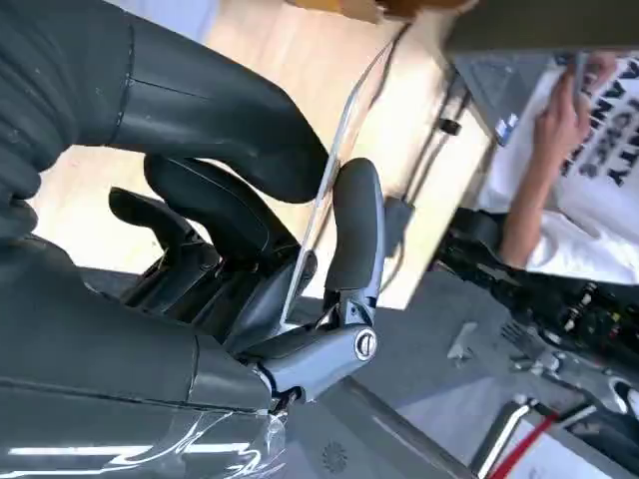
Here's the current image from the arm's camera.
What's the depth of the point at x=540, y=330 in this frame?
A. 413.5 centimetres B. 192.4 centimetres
B
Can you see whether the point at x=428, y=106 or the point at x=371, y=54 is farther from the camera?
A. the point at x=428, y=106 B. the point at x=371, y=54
A
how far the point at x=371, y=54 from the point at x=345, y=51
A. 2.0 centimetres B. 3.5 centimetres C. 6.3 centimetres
B
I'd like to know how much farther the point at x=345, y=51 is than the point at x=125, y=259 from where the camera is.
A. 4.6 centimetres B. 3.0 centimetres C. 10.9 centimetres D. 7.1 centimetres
D
